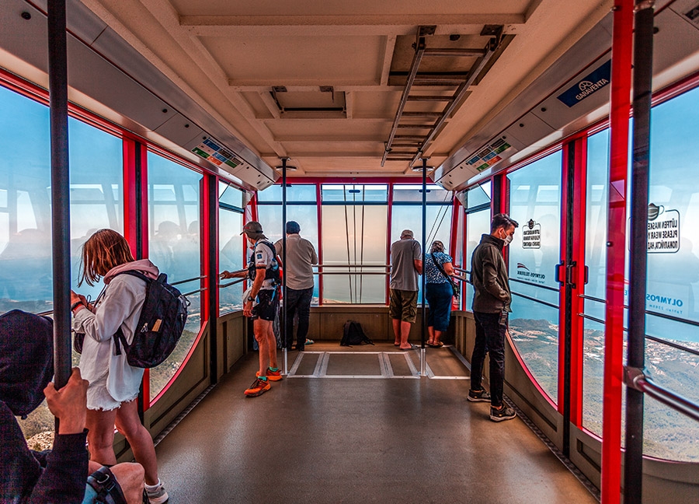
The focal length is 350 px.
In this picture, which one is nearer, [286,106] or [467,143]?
[286,106]

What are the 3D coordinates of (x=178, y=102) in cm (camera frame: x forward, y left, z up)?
(218, 106, 92)

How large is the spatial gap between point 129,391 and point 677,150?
9.29ft

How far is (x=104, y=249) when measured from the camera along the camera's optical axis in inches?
68.5

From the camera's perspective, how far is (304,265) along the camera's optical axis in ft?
14.9

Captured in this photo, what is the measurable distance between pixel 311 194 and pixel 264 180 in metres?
1.34

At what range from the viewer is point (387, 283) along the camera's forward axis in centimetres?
565

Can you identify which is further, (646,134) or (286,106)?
(286,106)

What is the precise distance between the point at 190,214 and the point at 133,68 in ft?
6.31

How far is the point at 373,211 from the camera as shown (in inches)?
229

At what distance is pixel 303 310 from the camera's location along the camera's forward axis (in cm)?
465

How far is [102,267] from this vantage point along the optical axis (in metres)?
1.75

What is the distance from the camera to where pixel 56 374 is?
3.00 ft

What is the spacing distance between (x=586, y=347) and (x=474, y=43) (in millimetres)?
2094

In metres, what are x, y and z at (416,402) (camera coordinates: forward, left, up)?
(3.30, -0.63, -1.40)

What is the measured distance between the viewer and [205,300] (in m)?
3.73

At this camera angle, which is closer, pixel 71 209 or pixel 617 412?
pixel 617 412

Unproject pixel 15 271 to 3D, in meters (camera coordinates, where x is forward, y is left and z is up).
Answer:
(1.59, 1.50, -0.09)

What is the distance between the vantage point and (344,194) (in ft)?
18.7

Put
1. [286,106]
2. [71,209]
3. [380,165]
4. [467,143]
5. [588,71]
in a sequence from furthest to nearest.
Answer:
[380,165] → [467,143] → [286,106] → [71,209] → [588,71]

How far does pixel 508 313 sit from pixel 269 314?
2.25 meters

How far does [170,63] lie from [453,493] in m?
2.98

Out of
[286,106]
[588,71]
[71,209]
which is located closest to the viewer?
[588,71]
